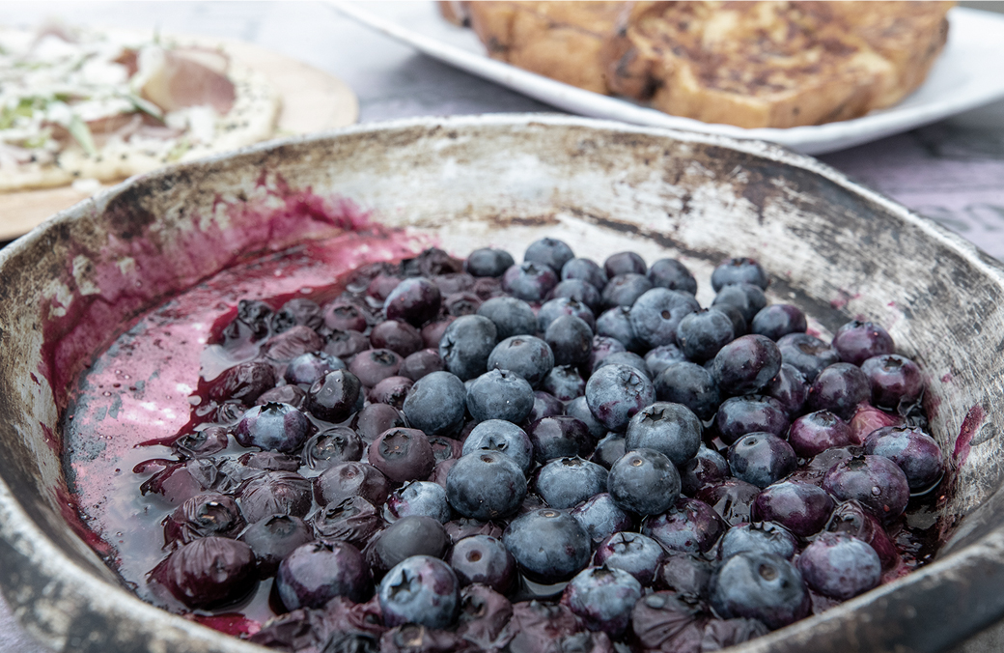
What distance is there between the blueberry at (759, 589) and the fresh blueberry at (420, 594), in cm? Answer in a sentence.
The real-world distance between the blueberry at (759, 589) and the fresh blueberry at (420, 594) is approximately 5.8 centimetres.
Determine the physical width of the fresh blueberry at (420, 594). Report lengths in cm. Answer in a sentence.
A gripper closing on the fresh blueberry at (420, 594) needs an opening of about 1.4 centimetres.
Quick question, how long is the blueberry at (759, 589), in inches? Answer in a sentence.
Taking its longest dimension, the blueberry at (759, 589) measures about 0.7 inches.
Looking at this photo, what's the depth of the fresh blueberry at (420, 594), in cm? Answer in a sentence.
The camera is separated from the fresh blueberry at (420, 594) by 15.9 centimetres.
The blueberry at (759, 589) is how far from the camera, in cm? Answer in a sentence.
Relative to the camera, the blueberry at (759, 589) sits at a depth of 15.9 centimetres.
